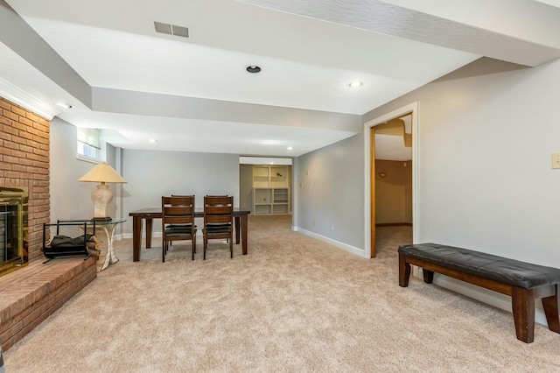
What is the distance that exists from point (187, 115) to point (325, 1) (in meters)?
2.34

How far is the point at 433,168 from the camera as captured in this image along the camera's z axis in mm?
2729

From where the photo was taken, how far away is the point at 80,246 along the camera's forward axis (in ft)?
8.87

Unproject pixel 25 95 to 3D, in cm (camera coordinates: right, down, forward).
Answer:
(-232, -83, 236)

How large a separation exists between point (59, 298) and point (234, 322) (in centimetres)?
151

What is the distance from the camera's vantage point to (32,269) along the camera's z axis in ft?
7.57

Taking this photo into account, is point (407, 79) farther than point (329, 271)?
No

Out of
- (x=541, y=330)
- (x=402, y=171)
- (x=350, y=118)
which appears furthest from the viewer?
(x=402, y=171)

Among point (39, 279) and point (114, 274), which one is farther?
point (114, 274)

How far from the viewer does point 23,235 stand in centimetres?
240

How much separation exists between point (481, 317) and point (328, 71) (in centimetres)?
244

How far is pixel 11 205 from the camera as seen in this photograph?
232 cm

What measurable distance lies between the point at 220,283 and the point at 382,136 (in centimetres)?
374

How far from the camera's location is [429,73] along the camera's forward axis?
253cm

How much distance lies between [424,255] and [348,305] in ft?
2.68

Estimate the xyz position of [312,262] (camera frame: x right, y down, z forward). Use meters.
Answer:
(0.46, 1.06, 3.61)

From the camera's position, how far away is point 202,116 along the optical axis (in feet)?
10.5

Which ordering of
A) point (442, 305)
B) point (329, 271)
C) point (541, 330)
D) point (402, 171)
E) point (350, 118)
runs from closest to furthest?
point (541, 330), point (442, 305), point (329, 271), point (350, 118), point (402, 171)

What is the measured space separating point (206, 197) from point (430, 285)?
3036 mm

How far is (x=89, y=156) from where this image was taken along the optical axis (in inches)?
163

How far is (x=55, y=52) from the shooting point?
2.09 metres

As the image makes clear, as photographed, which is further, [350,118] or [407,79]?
[350,118]

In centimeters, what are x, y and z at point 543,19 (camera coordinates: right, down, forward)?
(172, -109, 169)
